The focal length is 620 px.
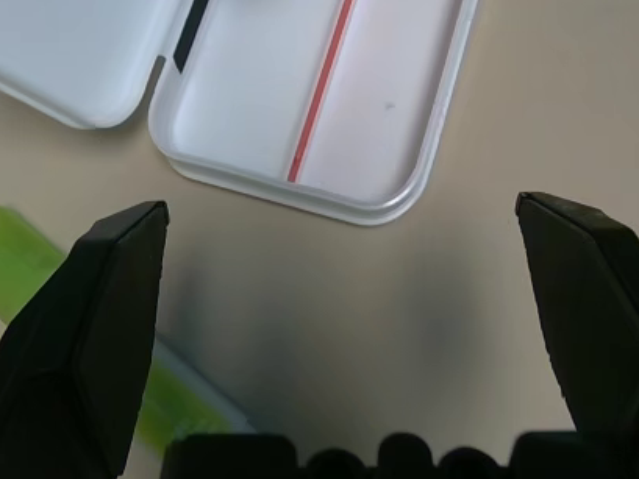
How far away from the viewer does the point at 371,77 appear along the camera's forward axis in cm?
19.3

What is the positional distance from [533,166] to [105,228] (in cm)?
13.1

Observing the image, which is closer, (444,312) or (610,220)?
(610,220)

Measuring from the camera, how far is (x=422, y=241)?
0.600 feet

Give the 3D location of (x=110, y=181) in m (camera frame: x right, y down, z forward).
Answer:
(-0.066, -0.018, 0.192)

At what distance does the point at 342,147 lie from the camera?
0.618 ft

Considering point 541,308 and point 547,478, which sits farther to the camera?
point 541,308

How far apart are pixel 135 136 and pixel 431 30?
0.101 metres

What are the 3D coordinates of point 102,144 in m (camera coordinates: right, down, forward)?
(-0.070, -0.031, 0.195)

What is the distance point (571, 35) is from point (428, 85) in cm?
4.9

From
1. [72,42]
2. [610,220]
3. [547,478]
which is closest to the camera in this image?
[547,478]

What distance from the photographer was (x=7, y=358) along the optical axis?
0.078m

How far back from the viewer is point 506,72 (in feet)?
0.635

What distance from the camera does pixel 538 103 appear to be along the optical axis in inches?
7.50

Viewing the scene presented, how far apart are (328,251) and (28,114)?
0.363ft

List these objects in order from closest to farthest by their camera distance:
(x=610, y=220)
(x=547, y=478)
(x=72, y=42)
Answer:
(x=547, y=478), (x=610, y=220), (x=72, y=42)

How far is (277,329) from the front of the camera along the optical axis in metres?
0.180

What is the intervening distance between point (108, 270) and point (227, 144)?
0.331 feet

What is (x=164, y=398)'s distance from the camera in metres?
0.168

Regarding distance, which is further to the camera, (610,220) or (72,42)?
(72,42)

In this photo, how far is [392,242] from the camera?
183mm

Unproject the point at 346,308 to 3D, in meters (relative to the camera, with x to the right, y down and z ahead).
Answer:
(0.008, 0.020, 0.180)

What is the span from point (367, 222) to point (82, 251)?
101 millimetres
